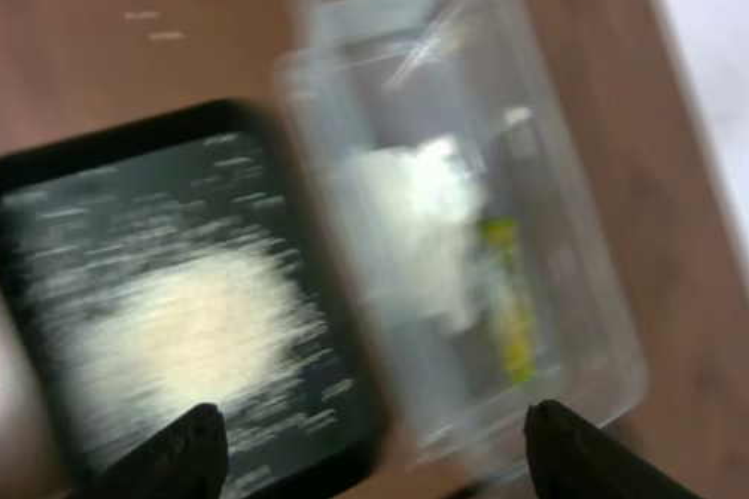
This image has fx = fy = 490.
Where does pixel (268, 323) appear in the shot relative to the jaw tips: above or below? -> Pixel (268, 323) appears above the jaw tips in the shot.
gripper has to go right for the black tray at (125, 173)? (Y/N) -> N
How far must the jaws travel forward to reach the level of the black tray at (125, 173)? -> About 249 millimetres, forward only.
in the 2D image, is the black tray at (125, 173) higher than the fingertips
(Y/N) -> Y.
